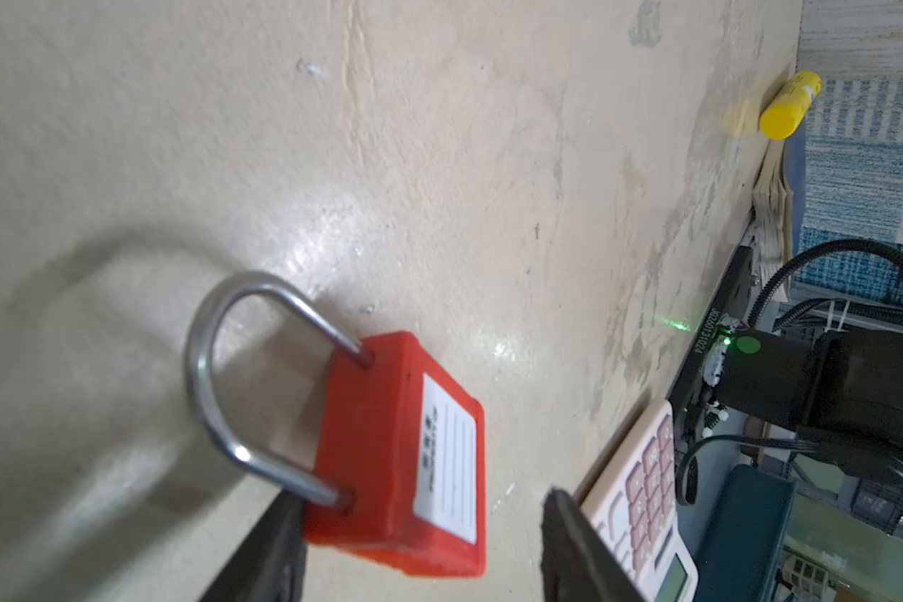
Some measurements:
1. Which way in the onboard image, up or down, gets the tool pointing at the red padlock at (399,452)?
up
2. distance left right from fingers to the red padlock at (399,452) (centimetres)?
0.5 cm to the left
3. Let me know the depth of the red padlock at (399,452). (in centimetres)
9.2 cm
